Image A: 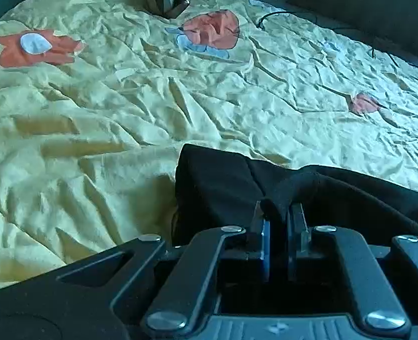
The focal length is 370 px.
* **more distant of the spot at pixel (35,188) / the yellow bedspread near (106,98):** The yellow bedspread near (106,98)
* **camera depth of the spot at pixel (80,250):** 19.7 cm
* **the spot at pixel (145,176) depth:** 25.8 cm
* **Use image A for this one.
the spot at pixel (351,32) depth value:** 111.7 cm
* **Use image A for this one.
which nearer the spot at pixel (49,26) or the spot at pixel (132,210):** The spot at pixel (132,210)
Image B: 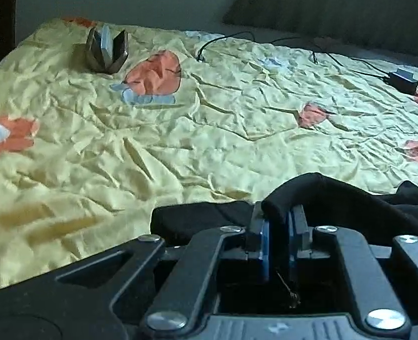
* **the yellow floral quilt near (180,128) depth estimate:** 45.1 cm
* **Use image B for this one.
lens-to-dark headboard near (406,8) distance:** 120.7 cm
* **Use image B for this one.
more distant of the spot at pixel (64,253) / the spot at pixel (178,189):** The spot at pixel (178,189)
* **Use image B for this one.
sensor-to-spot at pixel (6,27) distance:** 106.6 cm
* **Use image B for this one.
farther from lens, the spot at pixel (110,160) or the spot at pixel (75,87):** The spot at pixel (75,87)
